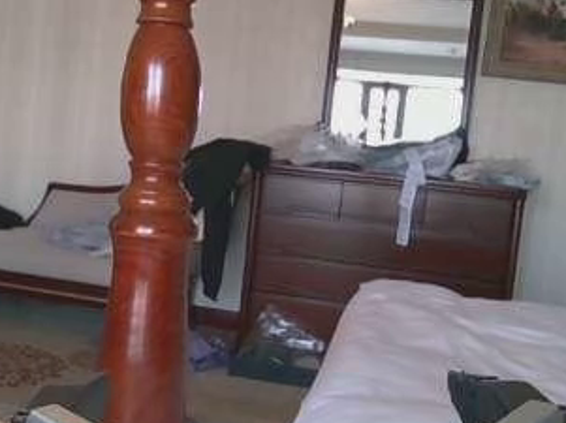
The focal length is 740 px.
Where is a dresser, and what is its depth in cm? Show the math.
Pixel: (324, 224)
Opposite edges: (248, 246), (514, 273)
Size in the image = √((514 − 248)² + (273 − 246)²) = 267 px
True size ≈ 115.0 cm
Distance from the camera = focal length × true size ÷ size in the image = 740 × 115.0 ÷ 267 = 318.7 cm
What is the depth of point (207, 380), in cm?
294.7
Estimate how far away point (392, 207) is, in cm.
320.7
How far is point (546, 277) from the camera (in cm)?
355.7
